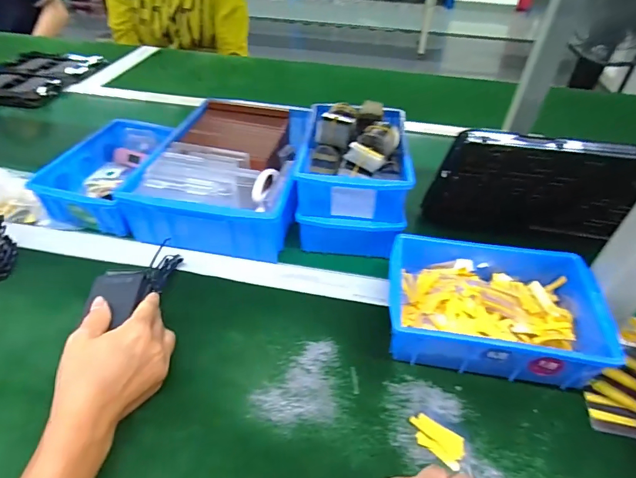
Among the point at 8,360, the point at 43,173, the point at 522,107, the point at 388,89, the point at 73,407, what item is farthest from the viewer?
the point at 388,89

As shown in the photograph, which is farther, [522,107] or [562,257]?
[522,107]

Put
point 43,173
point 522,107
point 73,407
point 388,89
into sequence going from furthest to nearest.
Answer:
point 388,89 → point 522,107 → point 43,173 → point 73,407

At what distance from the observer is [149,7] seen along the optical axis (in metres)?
1.19

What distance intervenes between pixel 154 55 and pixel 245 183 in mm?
783

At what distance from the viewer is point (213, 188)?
0.50m

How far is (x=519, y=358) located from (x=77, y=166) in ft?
2.04

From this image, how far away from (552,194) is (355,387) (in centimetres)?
41.6

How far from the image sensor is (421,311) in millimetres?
415

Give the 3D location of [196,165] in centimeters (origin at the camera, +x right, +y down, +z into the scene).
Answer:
(-16.1, -9.7, 51.8)

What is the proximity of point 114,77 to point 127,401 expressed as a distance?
88.6cm

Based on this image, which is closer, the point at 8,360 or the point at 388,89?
the point at 8,360

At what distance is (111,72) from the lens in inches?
38.23

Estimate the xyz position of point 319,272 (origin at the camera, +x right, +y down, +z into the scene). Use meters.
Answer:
(0.002, 0.042, 0.489)

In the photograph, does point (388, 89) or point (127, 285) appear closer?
point (127, 285)

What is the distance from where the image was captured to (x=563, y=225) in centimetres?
56.6

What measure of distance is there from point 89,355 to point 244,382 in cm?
13.7

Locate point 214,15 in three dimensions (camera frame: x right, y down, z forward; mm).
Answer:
(-307, -662, 1165)

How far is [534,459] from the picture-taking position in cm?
33.6

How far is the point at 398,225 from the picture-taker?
472mm

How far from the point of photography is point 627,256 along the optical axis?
14.29 inches

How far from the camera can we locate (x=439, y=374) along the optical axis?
0.39m

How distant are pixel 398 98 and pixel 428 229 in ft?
1.34
